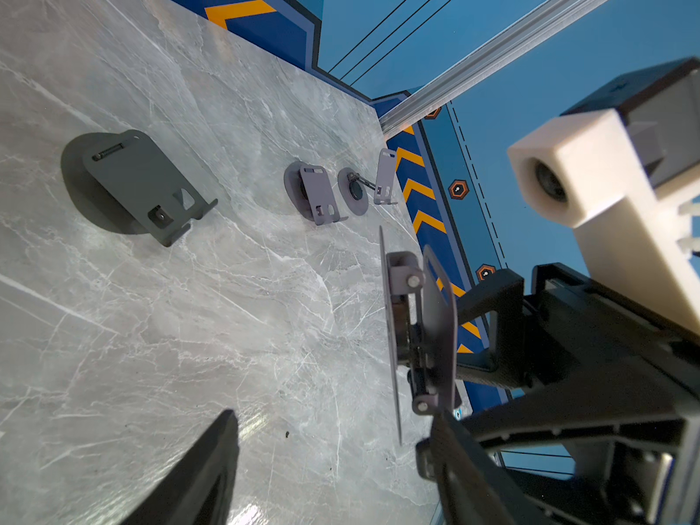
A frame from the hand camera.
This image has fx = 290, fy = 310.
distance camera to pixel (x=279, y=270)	0.337m
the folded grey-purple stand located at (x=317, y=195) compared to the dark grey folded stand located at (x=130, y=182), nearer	The dark grey folded stand
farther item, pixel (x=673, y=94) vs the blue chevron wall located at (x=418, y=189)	The blue chevron wall located at (x=418, y=189)
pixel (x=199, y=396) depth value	0.234m
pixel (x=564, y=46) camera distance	0.565m
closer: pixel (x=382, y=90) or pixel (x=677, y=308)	Pixel (x=677, y=308)
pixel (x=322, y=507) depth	0.301m
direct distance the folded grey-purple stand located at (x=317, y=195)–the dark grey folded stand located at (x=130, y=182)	0.222m
